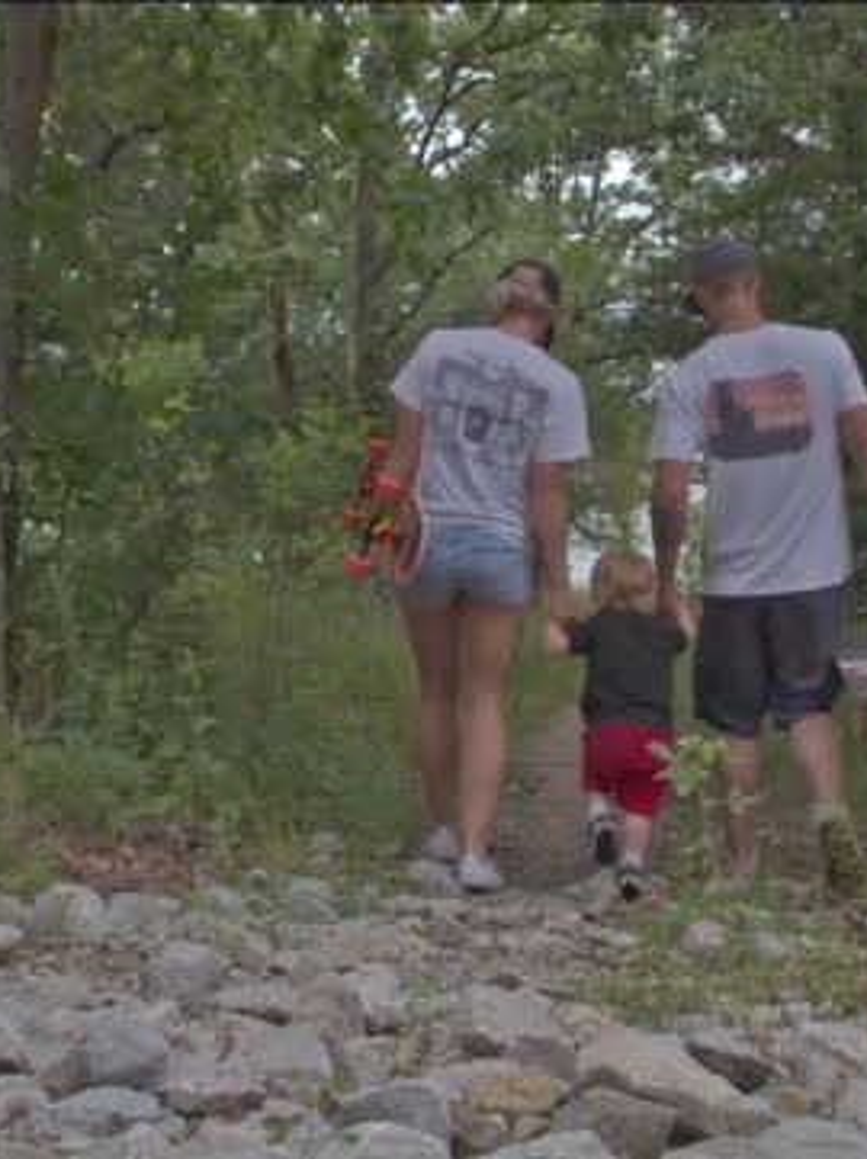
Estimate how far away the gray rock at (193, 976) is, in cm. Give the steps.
Opposite edges: (144, 973), (229, 972)
Actual size ≈ 16.4 cm
Size in the image = √((229 − 144)² + (973 − 972)²) = 85 px
Focal length ≈ 2570 px
Depth = focal length × actual size ÷ size in the image = 2570 × 16.4 ÷ 85 = 495.9 cm
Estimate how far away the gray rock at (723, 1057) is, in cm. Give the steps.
Opposite edges: (689, 1032), (768, 1083)
Actual size ≈ 15.6 cm
Size in the image = √((768 − 689)² + (1083 − 1032)²) = 94 px
Depth = focal length × actual size ÷ size in the image = 2570 × 15.6 ÷ 94 = 426.5 cm
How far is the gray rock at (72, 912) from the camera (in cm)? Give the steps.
Opposite edges: (30, 912), (106, 912)
Actual size ≈ 16.4 cm
Size in the image = 106 − 30 = 76 px
Depth = focal length × actual size ÷ size in the image = 2570 × 16.4 ÷ 76 = 554.6 cm
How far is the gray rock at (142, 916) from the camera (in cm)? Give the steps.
Opposite edges: (105, 907), (180, 907)
Actual size ≈ 16.7 cm
Size in the image = 180 − 105 = 75 px
Depth = focal length × actual size ÷ size in the image = 2570 × 16.7 ÷ 75 = 572.3 cm
